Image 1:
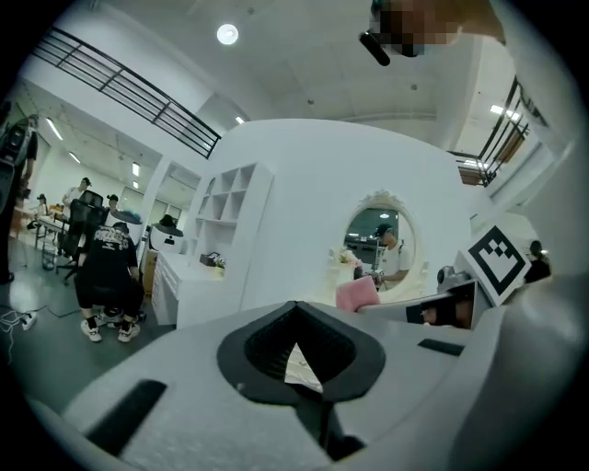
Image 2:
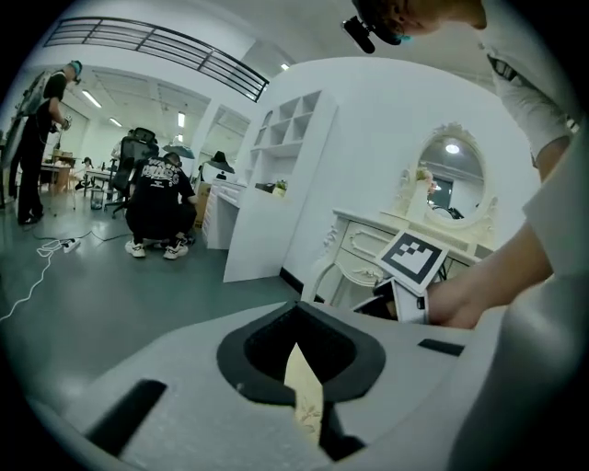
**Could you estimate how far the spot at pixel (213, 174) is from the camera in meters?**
1.95 m

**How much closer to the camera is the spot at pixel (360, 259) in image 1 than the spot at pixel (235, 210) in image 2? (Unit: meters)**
0.59 m

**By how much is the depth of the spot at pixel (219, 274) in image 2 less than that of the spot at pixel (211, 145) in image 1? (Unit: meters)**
1.83 m

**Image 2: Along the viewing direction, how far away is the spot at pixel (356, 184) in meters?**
0.95 m

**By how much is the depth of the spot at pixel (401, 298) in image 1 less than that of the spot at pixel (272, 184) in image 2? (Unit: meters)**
1.00 m

